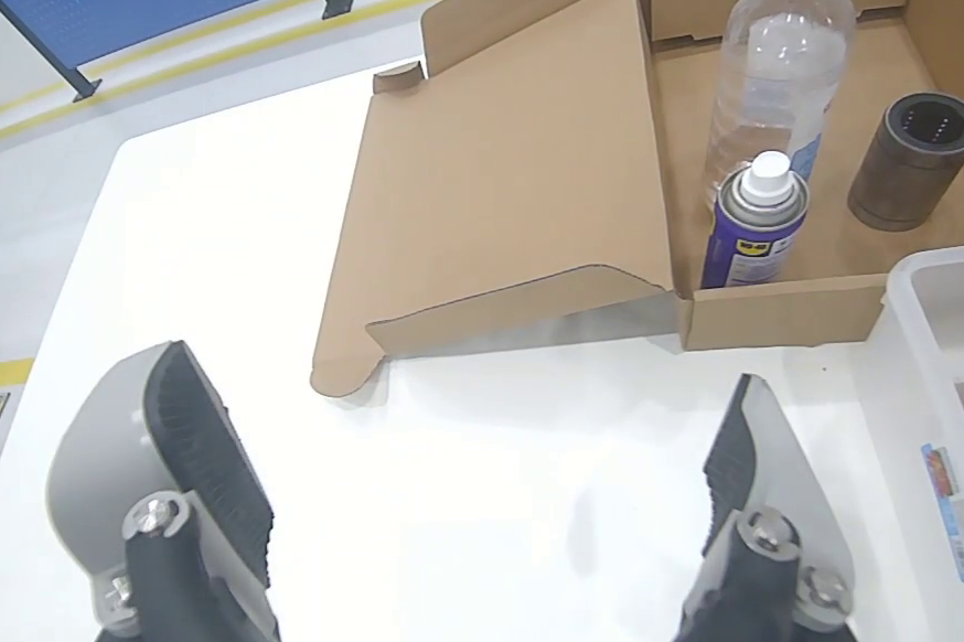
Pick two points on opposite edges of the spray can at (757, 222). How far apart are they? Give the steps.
True size ≈ 4.0 cm
Opposite edges: (714, 215), (797, 230)
Apparent size = sqrt((797 - 714)^2 + (230 - 215)^2) = 84 px
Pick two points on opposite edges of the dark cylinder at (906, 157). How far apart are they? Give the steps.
True size ≈ 5.1 cm
Opposite edges: (874, 136), (948, 185)
Apparent size = sqrt((948 - 874)^2 + (185 - 136)^2) = 89 px
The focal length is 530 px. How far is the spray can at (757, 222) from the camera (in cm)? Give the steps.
Distance = focal length * true size / apparent size = 530 * 4.0 / 84 = 25.2 cm
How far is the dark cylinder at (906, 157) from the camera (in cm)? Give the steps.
Distance = focal length * true size / apparent size = 530 * 5.1 / 89 = 30.4 cm
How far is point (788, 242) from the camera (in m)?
0.273
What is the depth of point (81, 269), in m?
0.567
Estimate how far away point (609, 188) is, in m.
0.340
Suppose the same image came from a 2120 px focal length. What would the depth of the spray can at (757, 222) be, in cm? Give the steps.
Distance = focal length * true size / apparent size = 2120 * 4.0 / 84 = 101.0 cm
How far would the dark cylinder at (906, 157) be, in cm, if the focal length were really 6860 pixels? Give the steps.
Distance = focal length * true size / apparent size = 6860 * 5.1 / 89 = 393.1 cm
